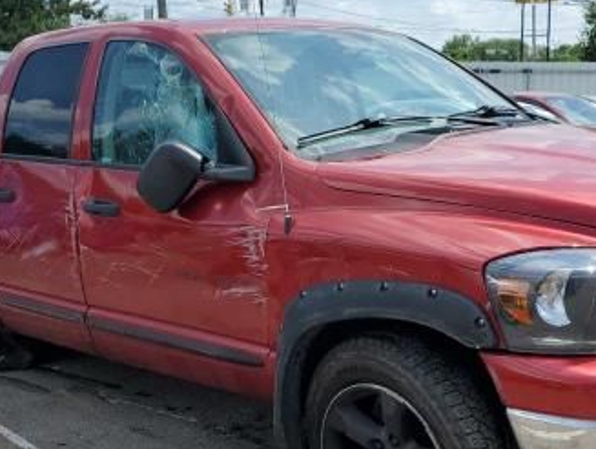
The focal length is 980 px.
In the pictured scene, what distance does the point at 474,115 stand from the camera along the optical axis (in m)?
4.24

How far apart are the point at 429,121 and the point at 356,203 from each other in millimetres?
855

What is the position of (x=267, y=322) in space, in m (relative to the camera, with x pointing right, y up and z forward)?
(-0.12, -0.37, 3.69)

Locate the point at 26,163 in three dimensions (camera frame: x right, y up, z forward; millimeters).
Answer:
(-1311, 293, 4782)

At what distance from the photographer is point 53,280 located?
4715 millimetres

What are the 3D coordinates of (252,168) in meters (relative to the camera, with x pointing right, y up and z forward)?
(-0.17, 0.21, 3.68)

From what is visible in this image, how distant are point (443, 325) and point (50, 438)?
7.99ft

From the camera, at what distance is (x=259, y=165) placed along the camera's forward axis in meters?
3.68

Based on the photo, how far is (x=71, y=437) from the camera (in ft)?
15.4

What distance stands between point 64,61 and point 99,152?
23.3 inches

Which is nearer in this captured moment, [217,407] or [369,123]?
[369,123]

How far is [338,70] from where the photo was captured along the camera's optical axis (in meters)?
4.16

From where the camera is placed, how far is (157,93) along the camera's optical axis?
4.19 metres

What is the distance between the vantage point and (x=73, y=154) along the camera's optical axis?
14.8 feet

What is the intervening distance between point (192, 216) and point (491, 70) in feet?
106

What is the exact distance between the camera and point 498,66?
35.2 m

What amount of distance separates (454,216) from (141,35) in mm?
1842

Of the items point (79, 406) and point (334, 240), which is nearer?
point (334, 240)

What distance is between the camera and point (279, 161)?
3.63 metres

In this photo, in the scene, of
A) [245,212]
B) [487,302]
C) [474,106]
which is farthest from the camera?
[474,106]

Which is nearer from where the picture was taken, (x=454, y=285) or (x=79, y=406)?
(x=454, y=285)

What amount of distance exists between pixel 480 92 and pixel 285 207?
4.96 feet

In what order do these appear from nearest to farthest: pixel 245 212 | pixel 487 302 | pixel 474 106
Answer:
pixel 487 302
pixel 245 212
pixel 474 106
